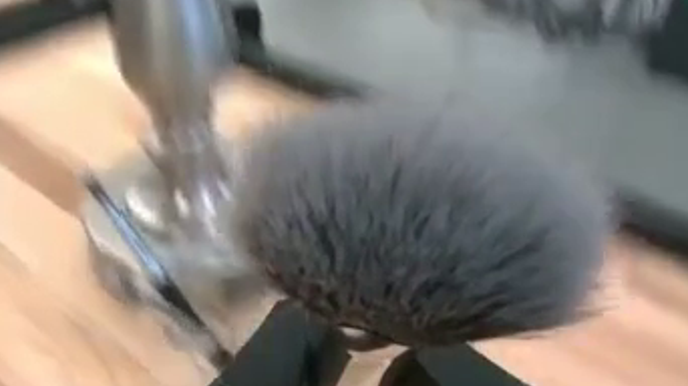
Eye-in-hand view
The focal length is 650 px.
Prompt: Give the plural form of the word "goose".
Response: The plural of "goose" is "geese".

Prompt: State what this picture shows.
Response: A fluffy grey brush is held up close to the camera between dark gripper fingers, with a shiny metallic object blurred behind it.

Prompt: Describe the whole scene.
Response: A wide, fluffy grey brush head fills the middle of the view, just above the dark fingers of a gripper. Behind it on the left is a shiny silvery object with a round base, with a thin dark stick-like item beside it. The background is blurred, with a light wood-toned surface and a grey area edged in black.

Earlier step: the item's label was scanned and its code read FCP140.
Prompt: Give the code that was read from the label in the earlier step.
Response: The code read from the label was FCP140.

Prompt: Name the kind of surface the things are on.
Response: A light wood-toned surface

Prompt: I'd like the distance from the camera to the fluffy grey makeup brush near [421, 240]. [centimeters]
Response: 8.1 centimetres

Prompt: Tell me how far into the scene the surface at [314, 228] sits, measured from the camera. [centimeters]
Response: 8.2 centimetres

